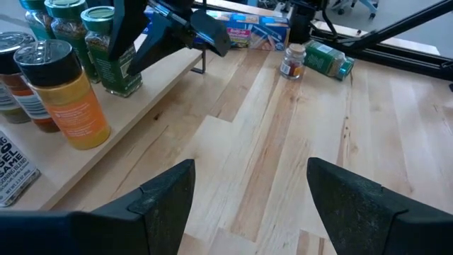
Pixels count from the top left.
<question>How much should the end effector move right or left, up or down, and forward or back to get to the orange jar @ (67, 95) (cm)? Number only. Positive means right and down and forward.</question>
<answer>(-15.9, -1.3, +11.0)</answer>
